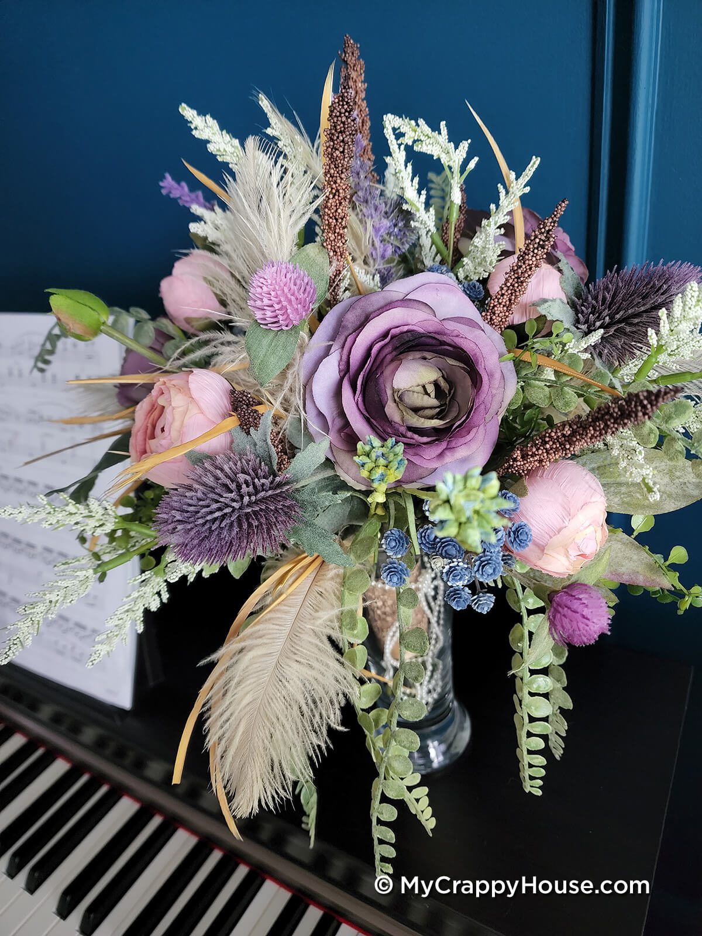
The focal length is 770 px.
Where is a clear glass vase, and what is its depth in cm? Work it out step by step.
Pixel: (436, 664)
Opposite edges: (377, 575), (447, 766)
Span in the image = √((447 − 377)² + (766 − 575)²) = 203 px
Physical span ≈ 12.2 cm
Distance = focal length × physical span ÷ span in the image = 770 × 12.2 ÷ 203 = 46.3 cm
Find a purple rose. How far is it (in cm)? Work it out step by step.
Pixel: (409, 378)
Opposite edges: (304, 358), (510, 397)
Span in the image = √((510 − 304)² + (397 − 358)²) = 210 px
Physical span ≈ 8.6 cm
Distance = focal length × physical span ÷ span in the image = 770 × 8.6 ÷ 210 = 31.5 cm
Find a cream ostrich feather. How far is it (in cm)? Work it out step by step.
Pixel: (279, 695)
Opposite edges: (238, 815), (324, 563)
Span in the image = √((324 − 238)² + (815 − 563)²) = 266 px
Physical span ≈ 12.7 cm
Distance = focal length × physical span ÷ span in the image = 770 × 12.7 ÷ 266 = 36.8 cm
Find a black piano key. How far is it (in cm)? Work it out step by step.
Pixel: (102, 862)
Opposite edges: (56, 915), (148, 809)
Span in the image = √((148 − 56)² + (915 − 809)²) = 140 px
Physical span ≈ 9.3 cm
Distance = focal length × physical span ÷ span in the image = 770 × 9.3 ÷ 140 = 51.2 cm
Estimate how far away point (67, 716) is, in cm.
56.1
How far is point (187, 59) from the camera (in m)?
0.62
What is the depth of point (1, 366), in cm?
61.9
